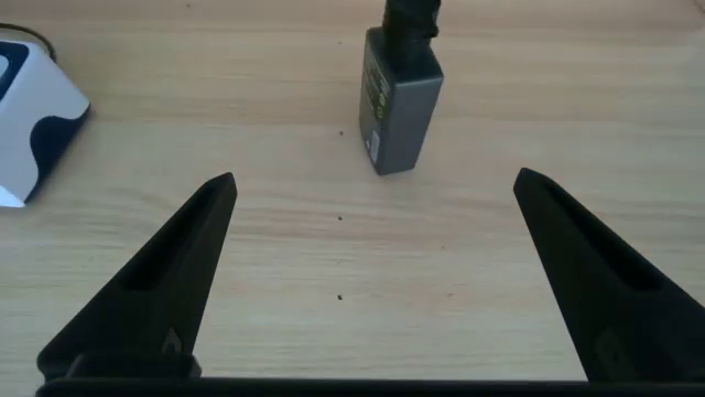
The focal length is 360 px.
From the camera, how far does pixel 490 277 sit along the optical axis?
0.266m

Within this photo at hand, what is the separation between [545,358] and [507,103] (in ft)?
0.788

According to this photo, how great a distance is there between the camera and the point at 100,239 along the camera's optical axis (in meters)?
0.266

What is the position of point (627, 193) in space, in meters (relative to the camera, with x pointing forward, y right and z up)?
(0.311, 0.245, 0.005)

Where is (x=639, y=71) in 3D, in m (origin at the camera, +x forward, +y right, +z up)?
(0.406, 0.333, 0.146)

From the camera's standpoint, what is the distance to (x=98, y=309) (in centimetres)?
6.9

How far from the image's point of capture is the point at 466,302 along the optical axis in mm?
256

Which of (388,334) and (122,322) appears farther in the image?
(388,334)

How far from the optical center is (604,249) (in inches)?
3.36

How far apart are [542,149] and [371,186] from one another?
16.9cm

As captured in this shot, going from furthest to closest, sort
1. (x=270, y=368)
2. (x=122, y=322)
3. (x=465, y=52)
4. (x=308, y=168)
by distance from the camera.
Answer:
1. (x=465, y=52)
2. (x=308, y=168)
3. (x=270, y=368)
4. (x=122, y=322)

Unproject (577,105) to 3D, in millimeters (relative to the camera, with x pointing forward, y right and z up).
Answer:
(369, 238, 97)

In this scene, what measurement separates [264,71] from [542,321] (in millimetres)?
331

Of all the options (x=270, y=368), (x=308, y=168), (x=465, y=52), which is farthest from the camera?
(x=465, y=52)

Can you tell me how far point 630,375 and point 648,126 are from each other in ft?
1.297

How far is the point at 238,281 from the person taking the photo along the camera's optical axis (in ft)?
0.835

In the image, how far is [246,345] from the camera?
23.4cm

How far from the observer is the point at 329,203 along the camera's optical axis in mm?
292

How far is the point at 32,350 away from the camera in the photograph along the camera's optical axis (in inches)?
8.91

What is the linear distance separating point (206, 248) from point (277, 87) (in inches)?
11.48

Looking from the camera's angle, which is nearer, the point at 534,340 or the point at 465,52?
the point at 534,340

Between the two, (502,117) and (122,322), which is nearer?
(122,322)

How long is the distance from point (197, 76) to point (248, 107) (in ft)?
0.230
